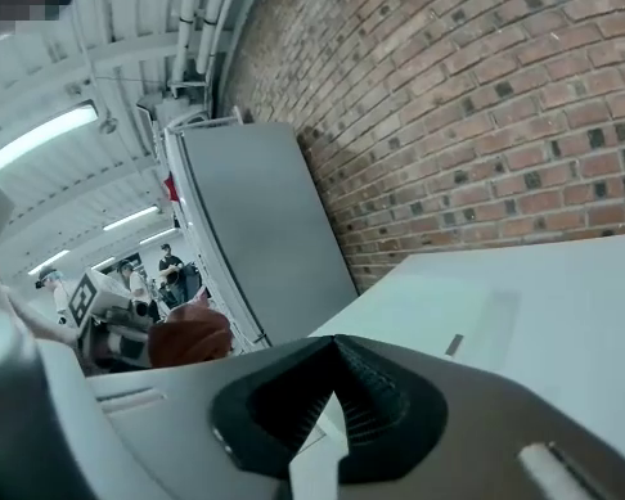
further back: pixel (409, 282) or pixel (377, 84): pixel (377, 84)
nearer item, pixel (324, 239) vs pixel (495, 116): pixel (495, 116)
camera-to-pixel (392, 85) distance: 18.3 in
